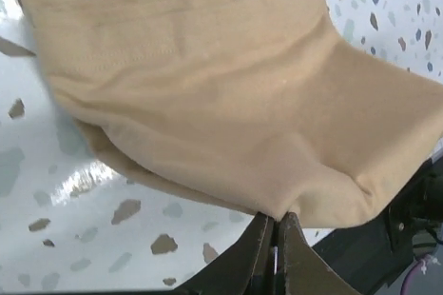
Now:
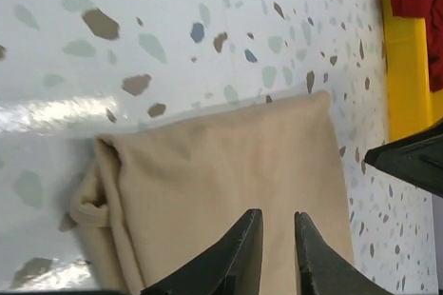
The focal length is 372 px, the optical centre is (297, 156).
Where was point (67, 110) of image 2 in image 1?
out of view
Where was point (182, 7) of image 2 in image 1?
out of view
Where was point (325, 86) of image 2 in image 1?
out of view
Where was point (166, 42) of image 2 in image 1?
out of view
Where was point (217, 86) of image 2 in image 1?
out of view
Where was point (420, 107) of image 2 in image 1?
out of view
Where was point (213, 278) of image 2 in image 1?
on the gripper
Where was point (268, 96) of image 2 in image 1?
out of view
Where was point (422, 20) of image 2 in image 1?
out of view
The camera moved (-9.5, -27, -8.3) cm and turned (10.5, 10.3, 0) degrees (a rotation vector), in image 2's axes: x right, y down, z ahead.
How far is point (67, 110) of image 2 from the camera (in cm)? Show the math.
Match in image 1: out of view, so can't triangulate
Depth by eye ≈ 19.7 cm
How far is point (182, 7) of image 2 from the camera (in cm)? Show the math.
Match in image 1: out of view, so can't triangulate
Depth by eye ≈ 25.7 cm
